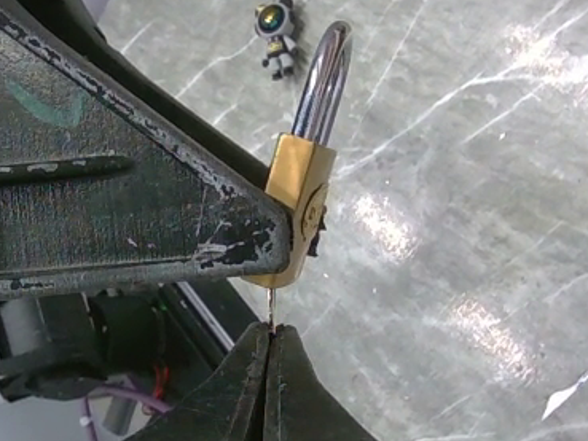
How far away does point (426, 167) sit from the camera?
393mm

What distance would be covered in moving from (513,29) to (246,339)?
308 millimetres

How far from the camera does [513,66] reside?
0.367 meters

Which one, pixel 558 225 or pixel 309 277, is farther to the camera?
pixel 309 277

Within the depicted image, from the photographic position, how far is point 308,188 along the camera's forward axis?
0.127 meters

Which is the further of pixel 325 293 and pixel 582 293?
pixel 325 293

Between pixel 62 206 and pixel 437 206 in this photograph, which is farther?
pixel 437 206

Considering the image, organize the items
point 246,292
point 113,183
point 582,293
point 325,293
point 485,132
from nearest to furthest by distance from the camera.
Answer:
point 113,183, point 582,293, point 485,132, point 325,293, point 246,292

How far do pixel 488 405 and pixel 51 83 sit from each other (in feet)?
1.027

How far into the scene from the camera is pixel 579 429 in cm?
32.8

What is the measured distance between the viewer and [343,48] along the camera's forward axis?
133 millimetres

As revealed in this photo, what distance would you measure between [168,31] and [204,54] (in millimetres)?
51

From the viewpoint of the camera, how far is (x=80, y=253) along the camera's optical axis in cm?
12.5

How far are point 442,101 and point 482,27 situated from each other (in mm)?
48

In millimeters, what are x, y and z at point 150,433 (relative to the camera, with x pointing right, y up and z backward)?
(-19, -28, -82)

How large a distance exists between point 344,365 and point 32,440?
1.210 feet

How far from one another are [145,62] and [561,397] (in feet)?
1.382

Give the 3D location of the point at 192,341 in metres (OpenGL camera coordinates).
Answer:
(-0.080, -0.095, -0.487)

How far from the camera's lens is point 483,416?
358mm

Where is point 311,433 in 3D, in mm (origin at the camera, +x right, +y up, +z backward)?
(2, -28, -81)

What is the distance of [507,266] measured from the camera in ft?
1.177

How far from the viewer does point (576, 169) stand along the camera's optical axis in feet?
1.123

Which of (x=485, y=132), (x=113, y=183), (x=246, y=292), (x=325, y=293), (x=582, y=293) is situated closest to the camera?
(x=113, y=183)
